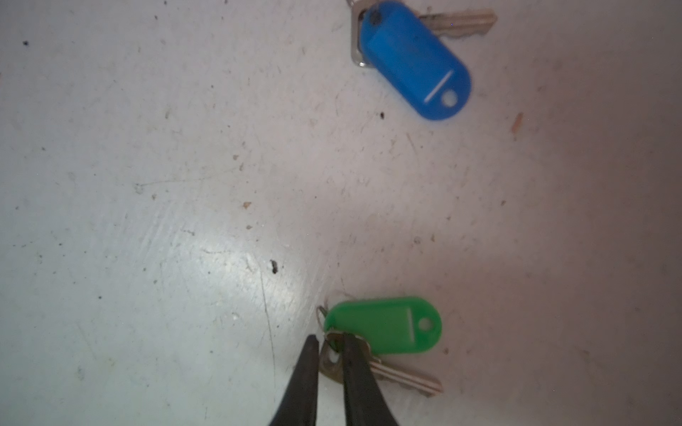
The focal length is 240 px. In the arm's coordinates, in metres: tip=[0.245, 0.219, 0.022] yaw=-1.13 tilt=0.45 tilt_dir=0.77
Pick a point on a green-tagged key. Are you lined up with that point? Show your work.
Green-tagged key: pixel (384, 324)
Going straight down, the gripper lands at: (327, 337)
Gap right in the picture: about 0.023 m
Gap up in the picture: about 0.007 m
Picture right, in the arm's axes = (cos(yaw), sin(yaw)) = (cos(-1.13), sin(-1.13)) = (0.427, -0.904)
Picture up, in the arm's axes = (-sin(yaw), cos(yaw)) = (0.904, 0.427)
Move = gap right * picture right + gap up * picture up = 0.023 * (0.427, -0.904) + 0.007 * (0.904, 0.427) = (0.016, -0.018) m
Goal = tip + move = (0.245, 0.219) + (0.016, -0.018) = (0.261, 0.201) m
Distance to move = sqrt(0.016^2 + (-0.018)^2) = 0.024 m
Lined up (within 0.02 m)? 0.024 >= 0.02, so no
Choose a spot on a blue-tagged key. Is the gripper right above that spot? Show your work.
Blue-tagged key: pixel (413, 62)
Going straight down, the gripper lands at: (327, 337)
Gap right in the picture: about 0.033 m
Gap up in the picture: about 0.102 m
Picture right, in the arm's axes = (cos(yaw), sin(yaw)) = (cos(-1.13), sin(-1.13)) = (0.427, -0.904)
Picture up, in the arm's axes = (-sin(yaw), cos(yaw)) = (0.904, 0.427)
Move = gap right * picture right + gap up * picture up = 0.033 * (0.427, -0.904) + 0.102 * (0.904, 0.427) = (0.106, 0.014) m
Goal = tip + move = (0.245, 0.219) + (0.106, 0.014) = (0.351, 0.233) m
Distance to move = sqrt(0.106^2 + 0.014^2) = 0.107 m
Lined up (within 0.02 m)? 0.107 >= 0.02, so no
